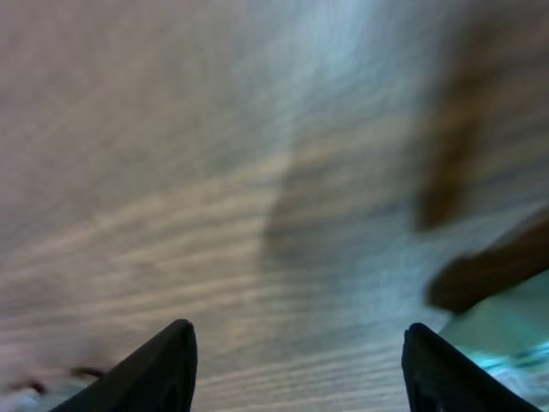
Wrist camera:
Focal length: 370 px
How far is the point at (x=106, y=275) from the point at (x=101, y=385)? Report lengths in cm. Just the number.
11.1
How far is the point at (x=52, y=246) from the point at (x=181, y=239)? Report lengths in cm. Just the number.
7.0
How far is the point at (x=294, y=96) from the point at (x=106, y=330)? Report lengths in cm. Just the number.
14.9
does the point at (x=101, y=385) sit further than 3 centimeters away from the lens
Yes.
